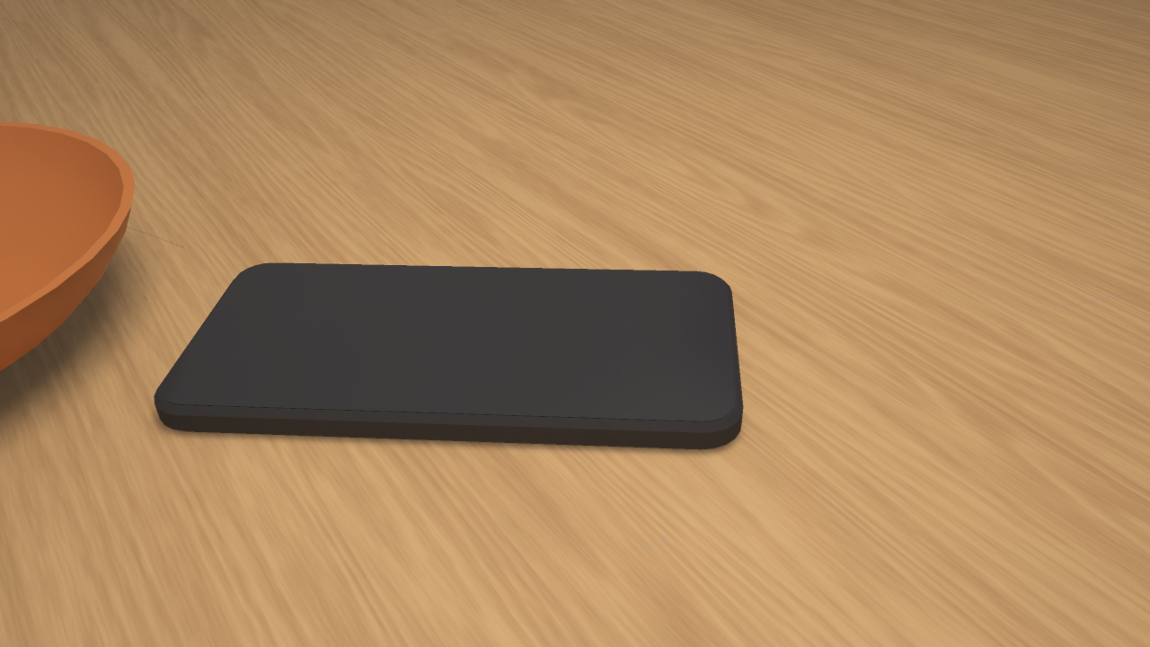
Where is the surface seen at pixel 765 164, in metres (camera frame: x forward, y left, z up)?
(0.348, -0.069, 0.057)

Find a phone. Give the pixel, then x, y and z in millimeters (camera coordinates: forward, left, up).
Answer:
[464,357], at (243, 28, -9)

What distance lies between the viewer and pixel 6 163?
0.31m

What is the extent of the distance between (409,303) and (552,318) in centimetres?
4.1

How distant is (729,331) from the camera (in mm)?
249

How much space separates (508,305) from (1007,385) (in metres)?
0.13

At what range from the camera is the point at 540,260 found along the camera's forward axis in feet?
0.97

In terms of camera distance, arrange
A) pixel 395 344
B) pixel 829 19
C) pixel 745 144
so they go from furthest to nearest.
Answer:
pixel 829 19 → pixel 745 144 → pixel 395 344

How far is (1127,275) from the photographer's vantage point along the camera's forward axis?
28.1 centimetres

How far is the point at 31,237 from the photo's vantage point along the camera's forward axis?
0.974 ft

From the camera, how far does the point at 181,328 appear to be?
0.27m

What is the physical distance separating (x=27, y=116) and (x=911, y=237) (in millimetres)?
357

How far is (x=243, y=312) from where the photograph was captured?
262mm

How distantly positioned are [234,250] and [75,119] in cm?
15.0

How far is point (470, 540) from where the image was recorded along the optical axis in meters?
0.20

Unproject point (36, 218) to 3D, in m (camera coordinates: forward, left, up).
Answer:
(0.300, 0.168, 0.033)

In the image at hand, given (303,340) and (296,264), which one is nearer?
(303,340)

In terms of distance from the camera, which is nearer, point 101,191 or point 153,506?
point 153,506
